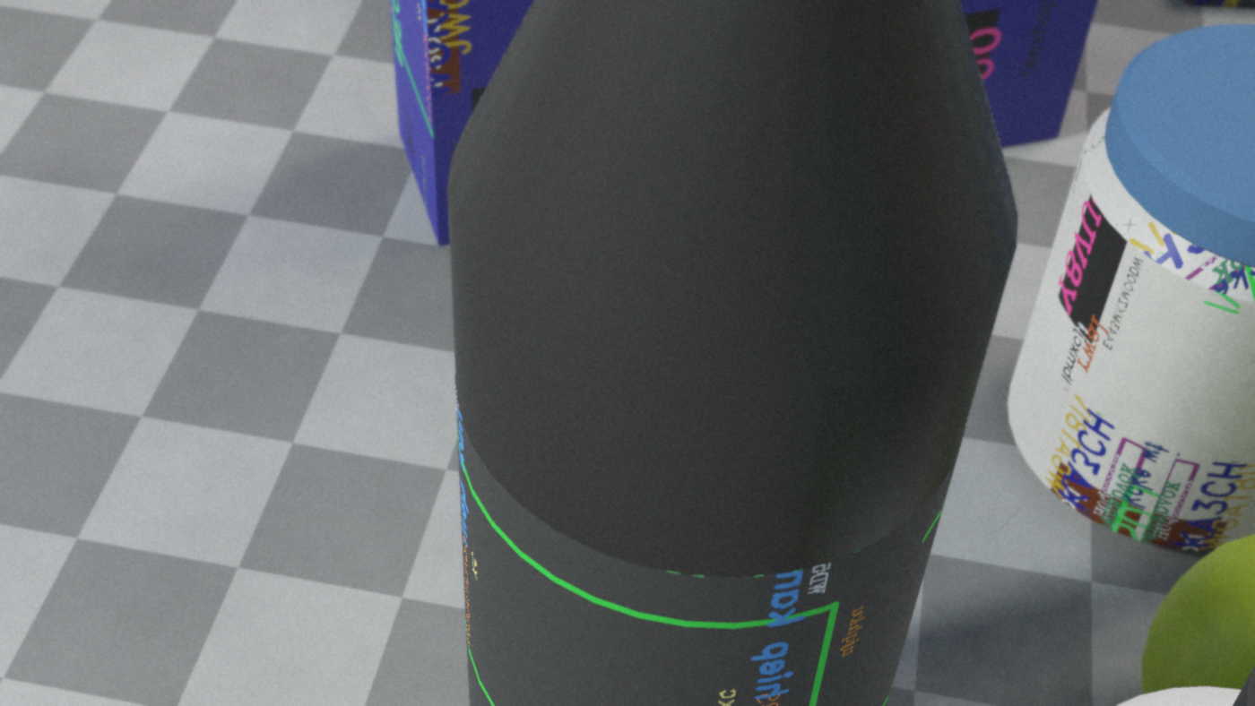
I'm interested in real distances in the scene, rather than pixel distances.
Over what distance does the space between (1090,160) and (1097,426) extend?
64mm

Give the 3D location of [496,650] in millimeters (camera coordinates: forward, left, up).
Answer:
(264, 21, -47)

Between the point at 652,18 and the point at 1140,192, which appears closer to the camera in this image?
the point at 652,18

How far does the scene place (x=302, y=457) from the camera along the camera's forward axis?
429 mm

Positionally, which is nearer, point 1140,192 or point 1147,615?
point 1140,192

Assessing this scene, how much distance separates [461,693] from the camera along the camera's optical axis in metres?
0.382

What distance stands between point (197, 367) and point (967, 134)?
0.296m

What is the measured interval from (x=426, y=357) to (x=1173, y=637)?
209mm

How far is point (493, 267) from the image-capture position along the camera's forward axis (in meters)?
0.206

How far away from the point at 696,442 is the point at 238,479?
24.5cm

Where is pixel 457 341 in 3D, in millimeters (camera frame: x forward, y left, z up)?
(231, 23, 2)

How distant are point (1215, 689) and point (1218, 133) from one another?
0.142 meters

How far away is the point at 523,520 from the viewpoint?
23.1 centimetres

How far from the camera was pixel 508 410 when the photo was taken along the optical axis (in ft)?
0.718

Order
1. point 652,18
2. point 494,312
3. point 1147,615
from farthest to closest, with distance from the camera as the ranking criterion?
point 1147,615 → point 494,312 → point 652,18

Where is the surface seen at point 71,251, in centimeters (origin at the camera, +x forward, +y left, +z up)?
(47.9, 16.0, 2.9)

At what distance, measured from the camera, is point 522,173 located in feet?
0.659

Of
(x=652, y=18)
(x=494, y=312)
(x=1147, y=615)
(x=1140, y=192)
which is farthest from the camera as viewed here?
(x=1147, y=615)

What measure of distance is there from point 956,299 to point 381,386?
0.875ft

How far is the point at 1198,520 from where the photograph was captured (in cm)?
40.5

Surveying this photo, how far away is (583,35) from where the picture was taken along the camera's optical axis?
0.626ft

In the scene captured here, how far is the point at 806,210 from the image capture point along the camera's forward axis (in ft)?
0.619
